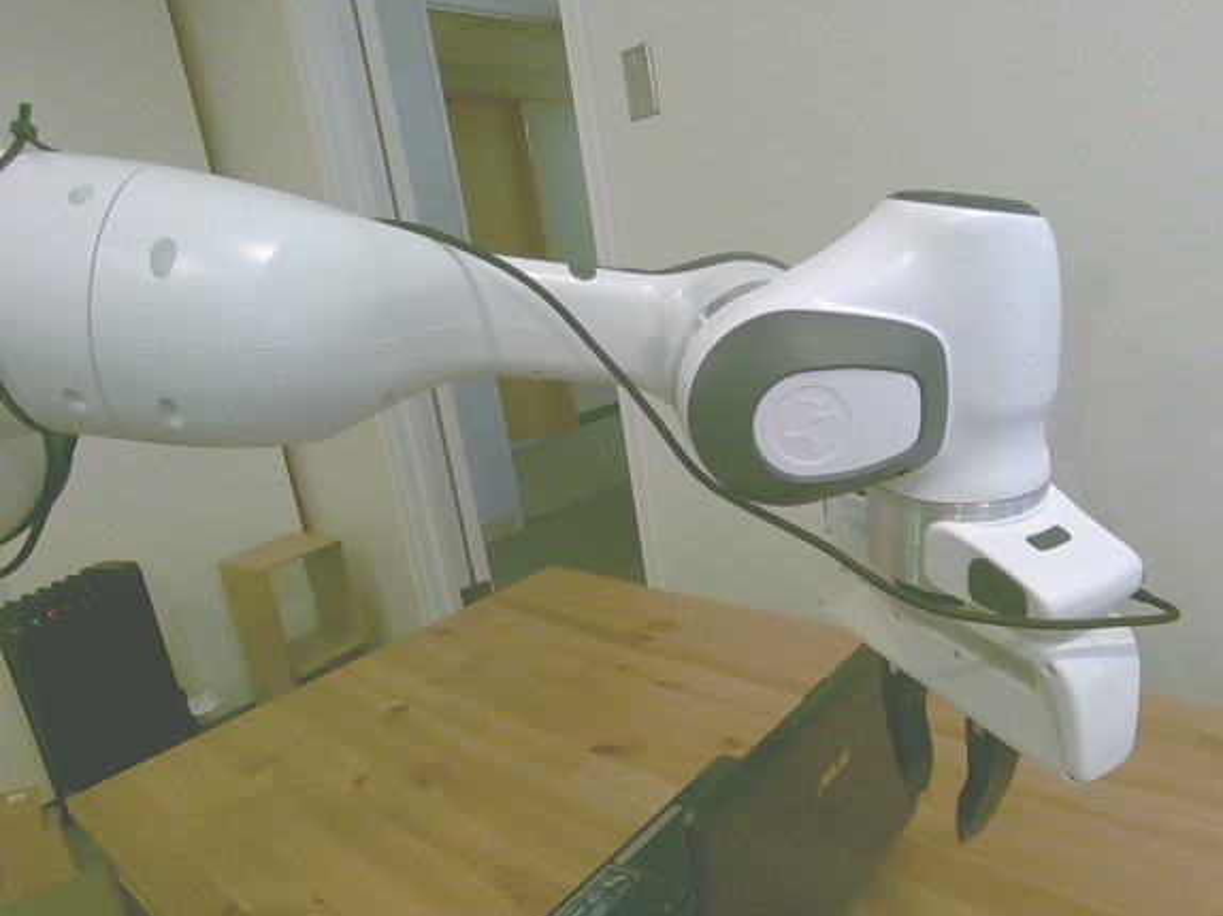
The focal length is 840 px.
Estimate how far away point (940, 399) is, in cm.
34.6
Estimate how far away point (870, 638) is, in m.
0.485
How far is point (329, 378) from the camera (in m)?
0.326
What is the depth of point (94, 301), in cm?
28.4
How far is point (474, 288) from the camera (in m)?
0.404
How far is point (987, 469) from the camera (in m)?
0.370
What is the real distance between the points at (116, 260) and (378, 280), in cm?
8.8
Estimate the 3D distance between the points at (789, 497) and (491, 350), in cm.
17.2
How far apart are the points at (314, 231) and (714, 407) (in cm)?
16.7
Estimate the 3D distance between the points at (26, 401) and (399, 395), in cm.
13.5
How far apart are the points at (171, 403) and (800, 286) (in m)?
0.243
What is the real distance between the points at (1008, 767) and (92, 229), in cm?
46.6
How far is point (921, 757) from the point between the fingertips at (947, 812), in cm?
3.3
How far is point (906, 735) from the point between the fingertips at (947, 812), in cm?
5.1
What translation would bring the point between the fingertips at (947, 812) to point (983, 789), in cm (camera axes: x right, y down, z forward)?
0.2, -3.4, -5.4
